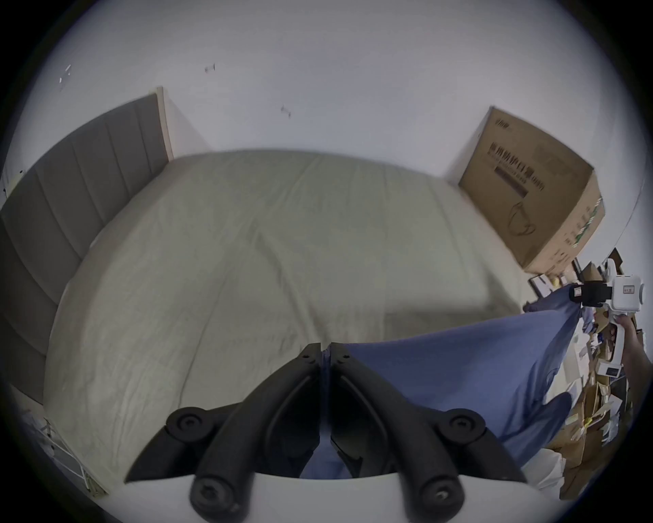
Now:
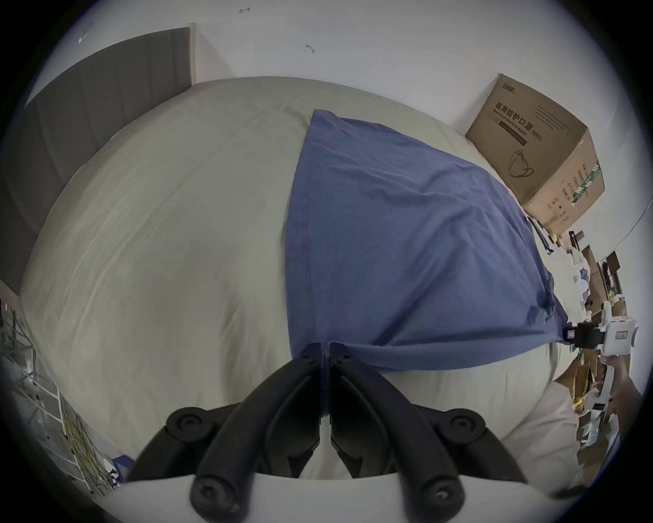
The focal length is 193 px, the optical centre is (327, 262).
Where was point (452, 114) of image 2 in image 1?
[444, 164]
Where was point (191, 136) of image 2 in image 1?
[162, 303]
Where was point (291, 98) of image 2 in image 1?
[263, 210]
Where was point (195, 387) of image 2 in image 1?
out of view
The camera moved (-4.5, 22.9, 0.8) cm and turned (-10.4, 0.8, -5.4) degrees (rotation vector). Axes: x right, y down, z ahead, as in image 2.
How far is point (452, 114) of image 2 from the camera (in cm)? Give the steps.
Match in image 1: (444, 164)
Lens distortion: too large to triangulate
Depth by eye: about 68.8 cm
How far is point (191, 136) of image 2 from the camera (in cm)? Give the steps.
Match in image 1: (162, 303)
Lens distortion: too large to triangulate
Depth by eye: about 24.6 cm
